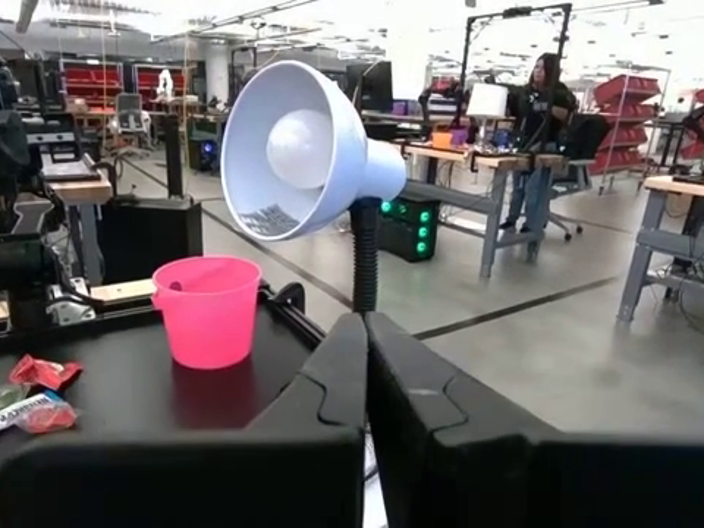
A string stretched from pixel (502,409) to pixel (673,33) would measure 6.52 m.
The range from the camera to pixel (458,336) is 2.58 m.
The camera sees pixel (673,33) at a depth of 5.16 m.
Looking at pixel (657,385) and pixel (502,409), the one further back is pixel (657,385).
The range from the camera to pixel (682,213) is 2.95 m.
